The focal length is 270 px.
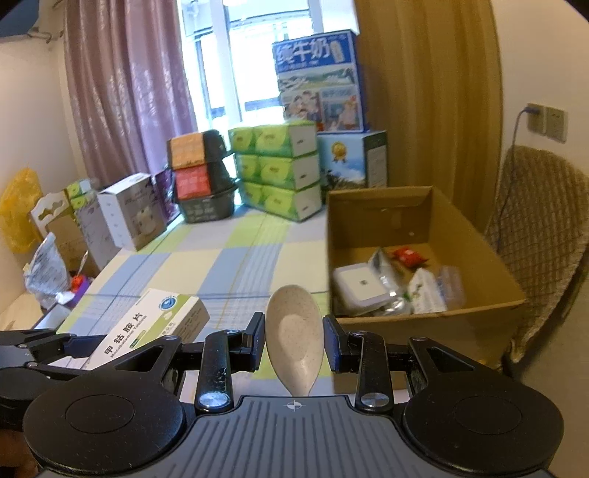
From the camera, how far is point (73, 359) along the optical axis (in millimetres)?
363

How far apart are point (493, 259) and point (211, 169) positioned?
679 millimetres

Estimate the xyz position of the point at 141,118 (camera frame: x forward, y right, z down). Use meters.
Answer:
(1.396, -0.963, -0.862)

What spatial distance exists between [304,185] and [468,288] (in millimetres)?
451

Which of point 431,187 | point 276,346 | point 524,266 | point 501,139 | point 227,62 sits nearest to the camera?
point 276,346

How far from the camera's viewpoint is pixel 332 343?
0.106 meters

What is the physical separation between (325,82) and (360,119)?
0.130 meters

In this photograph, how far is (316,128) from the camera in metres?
0.630

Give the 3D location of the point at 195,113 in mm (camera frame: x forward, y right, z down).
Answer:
(1404, -577, -830)

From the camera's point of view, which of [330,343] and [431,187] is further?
[431,187]

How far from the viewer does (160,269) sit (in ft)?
1.976

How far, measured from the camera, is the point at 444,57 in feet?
1.898

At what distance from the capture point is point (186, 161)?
2.242 feet

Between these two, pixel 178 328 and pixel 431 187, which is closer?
pixel 178 328

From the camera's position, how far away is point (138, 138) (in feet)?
4.826

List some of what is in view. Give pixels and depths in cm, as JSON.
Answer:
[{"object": "beige spoon", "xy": [295, 342], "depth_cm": 13.8}]

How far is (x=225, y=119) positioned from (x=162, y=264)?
55.83 inches

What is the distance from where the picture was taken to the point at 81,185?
1197 millimetres
